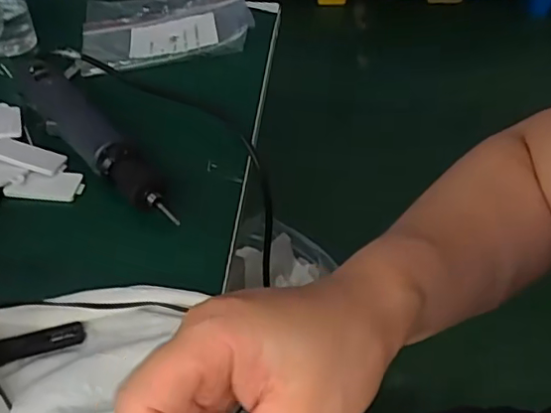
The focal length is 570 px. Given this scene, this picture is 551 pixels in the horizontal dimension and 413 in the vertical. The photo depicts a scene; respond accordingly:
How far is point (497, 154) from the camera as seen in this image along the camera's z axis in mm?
356

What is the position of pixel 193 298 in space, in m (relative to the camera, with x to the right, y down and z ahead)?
(-0.056, 0.062, 0.384)

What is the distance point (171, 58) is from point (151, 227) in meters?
0.254

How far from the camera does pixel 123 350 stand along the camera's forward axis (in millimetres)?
355

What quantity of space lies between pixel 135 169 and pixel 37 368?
0.175 m

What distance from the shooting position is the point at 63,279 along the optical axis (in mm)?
431

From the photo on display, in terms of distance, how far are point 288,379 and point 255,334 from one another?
2.1 centimetres

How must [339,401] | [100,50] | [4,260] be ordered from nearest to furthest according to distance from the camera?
[339,401], [4,260], [100,50]

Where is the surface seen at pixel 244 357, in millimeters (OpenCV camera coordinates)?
(-11, 55, 206)

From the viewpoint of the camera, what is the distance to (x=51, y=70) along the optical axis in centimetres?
54.8

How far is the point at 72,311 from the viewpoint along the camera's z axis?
375 mm

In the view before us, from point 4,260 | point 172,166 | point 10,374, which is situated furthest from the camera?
point 172,166

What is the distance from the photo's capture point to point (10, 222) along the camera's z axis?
0.445m

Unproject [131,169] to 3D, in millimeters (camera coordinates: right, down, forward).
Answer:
(-117, -30, 458)

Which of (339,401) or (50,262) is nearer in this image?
(339,401)

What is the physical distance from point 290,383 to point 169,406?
0.045m

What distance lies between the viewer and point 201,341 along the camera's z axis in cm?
20.1

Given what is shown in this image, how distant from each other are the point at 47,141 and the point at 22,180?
5.0 cm

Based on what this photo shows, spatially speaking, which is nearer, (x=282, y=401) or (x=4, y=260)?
(x=282, y=401)

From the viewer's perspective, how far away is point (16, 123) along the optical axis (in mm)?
525

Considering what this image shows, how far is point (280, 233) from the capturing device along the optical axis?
3.056 feet

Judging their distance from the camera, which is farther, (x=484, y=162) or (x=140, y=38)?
(x=140, y=38)

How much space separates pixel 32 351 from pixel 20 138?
231mm
